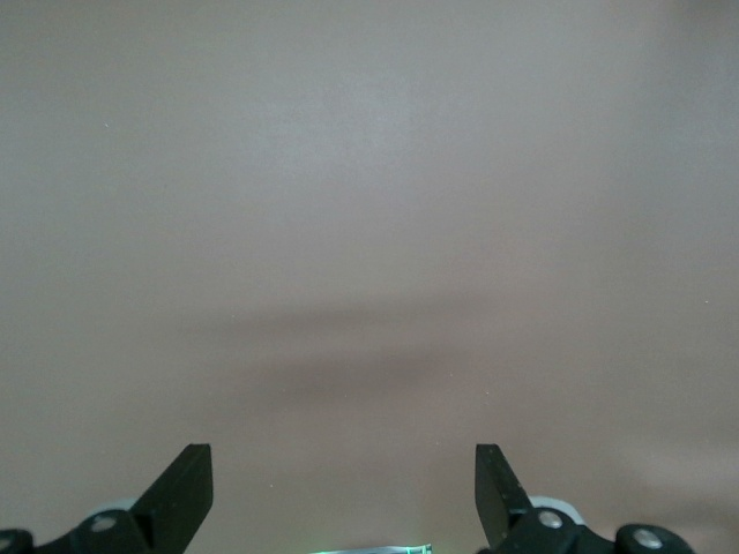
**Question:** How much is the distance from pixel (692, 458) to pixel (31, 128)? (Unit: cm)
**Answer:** That's roughly 103.4 centimetres.

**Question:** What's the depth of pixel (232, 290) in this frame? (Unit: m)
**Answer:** It's about 0.599 metres away.

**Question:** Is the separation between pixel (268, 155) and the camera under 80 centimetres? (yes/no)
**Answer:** Yes

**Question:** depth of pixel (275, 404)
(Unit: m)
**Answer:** The camera is 0.633 metres from pixel (275, 404).

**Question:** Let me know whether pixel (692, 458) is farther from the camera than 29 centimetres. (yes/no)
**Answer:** Yes

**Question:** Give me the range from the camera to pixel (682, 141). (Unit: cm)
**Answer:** Estimated at 59.1 centimetres.

